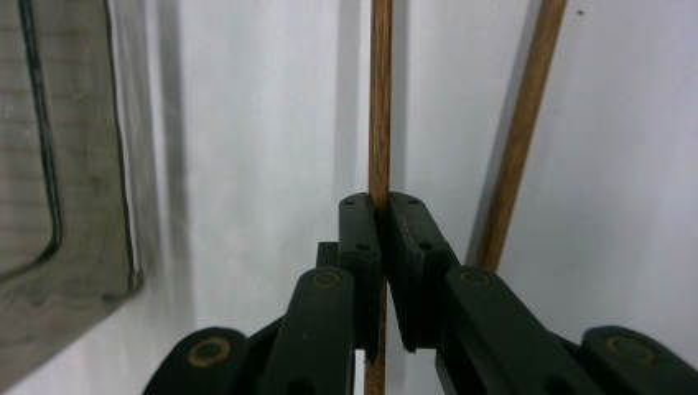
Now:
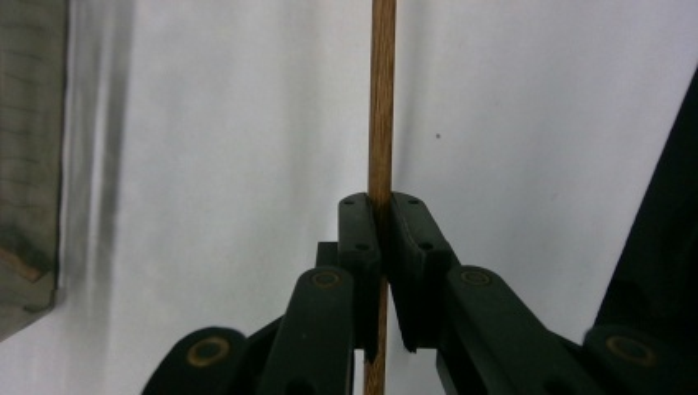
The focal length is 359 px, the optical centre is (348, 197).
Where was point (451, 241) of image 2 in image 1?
[605, 156]
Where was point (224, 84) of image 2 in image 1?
out of view
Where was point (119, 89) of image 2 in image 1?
[169, 25]
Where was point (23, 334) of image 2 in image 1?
[106, 328]
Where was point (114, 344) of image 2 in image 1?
hidden
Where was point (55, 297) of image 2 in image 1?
[132, 282]
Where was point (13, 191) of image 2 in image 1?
[72, 156]
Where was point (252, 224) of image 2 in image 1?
[347, 169]
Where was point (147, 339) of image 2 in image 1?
[238, 322]
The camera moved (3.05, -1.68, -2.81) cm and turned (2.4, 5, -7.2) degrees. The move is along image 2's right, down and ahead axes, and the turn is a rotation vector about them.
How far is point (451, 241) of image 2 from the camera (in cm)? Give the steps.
Same point in image 1: (605, 156)
Lens distortion: small
Without the rotation = (605, 156) rotated by (-2.4, -5, 7.2) degrees = (562, 202)
Disparity in x = 562 − 451 = 111 px
Pixels from centre = 562 − 348 = 214 px
Depth = (focal length × move right − pixels from centre × move ahead) ÷ disparity = (359 × 3.05 − 214 × (-2.81)) ÷ 111 = (1094.95 − (-601.34)) ÷ 111 = 1696.29 ÷ 111 = 15.3 cm
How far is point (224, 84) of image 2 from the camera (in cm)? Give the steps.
Same point in image 1: out of view, so can't triangulate
Estimated depth ≈ 14.3 cm
